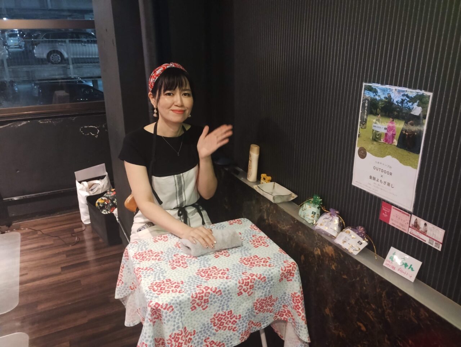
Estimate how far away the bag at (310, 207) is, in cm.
126.4
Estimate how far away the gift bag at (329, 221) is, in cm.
117.9
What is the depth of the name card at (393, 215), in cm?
98.7
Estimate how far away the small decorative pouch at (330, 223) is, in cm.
117.9
